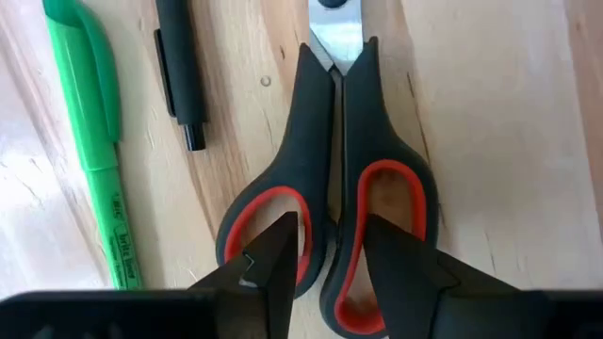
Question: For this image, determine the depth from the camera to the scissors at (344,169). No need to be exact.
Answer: Estimated at 9cm.

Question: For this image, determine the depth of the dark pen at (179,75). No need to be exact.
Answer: Estimated at 10cm.

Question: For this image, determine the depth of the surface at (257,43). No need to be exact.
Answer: Estimated at 9cm.

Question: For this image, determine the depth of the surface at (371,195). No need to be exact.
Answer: Estimated at 10cm.

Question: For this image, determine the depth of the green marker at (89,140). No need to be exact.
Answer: Estimated at 10cm.

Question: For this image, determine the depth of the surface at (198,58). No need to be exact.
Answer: Estimated at 10cm.

